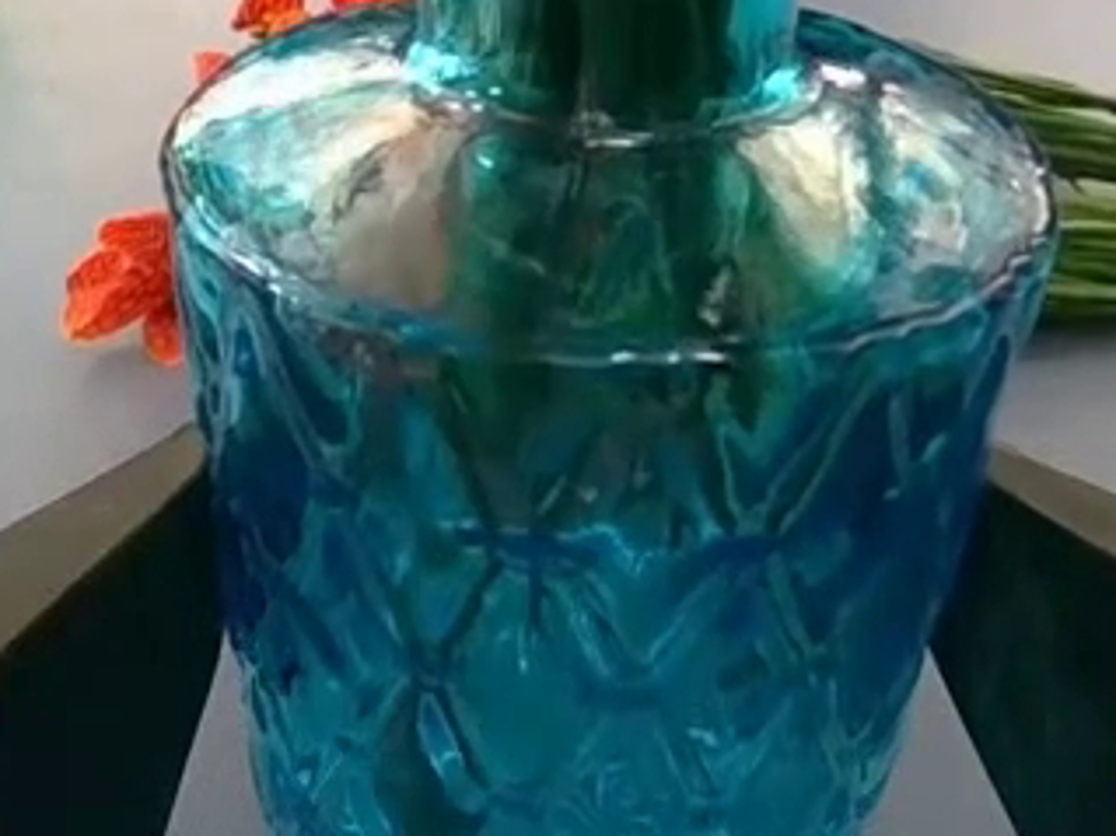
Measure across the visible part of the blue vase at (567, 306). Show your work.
Real size ≈ 5.8 cm
Edges: (183, 306), (1037, 306)
Apparent size = 1037 - 183 = 854 px
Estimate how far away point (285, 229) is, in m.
0.074
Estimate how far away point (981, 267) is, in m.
0.070
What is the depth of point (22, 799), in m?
0.066
